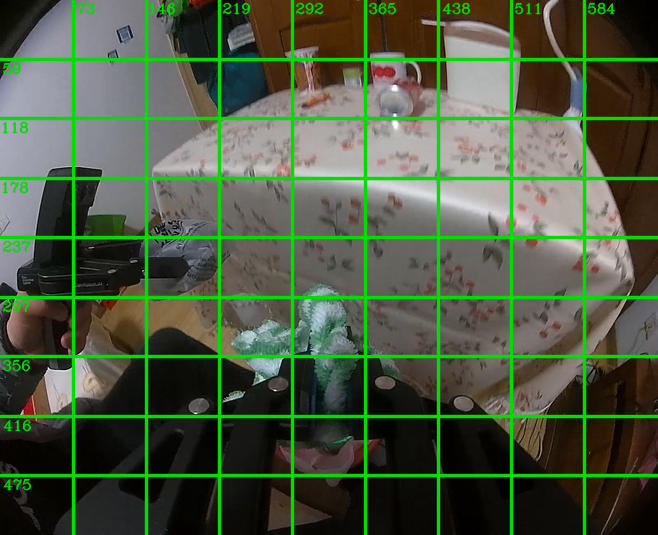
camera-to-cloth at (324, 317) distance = 101 mm
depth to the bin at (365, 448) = 446 mm
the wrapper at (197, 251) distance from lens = 200 mm
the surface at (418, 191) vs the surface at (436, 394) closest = The surface at (418, 191)
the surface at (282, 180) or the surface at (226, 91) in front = The surface at (282, 180)
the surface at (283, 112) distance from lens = 448 mm
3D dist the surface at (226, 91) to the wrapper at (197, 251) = 822 mm
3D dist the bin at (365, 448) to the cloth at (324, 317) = 506 mm
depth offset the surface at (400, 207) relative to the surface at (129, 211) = -1264 mm
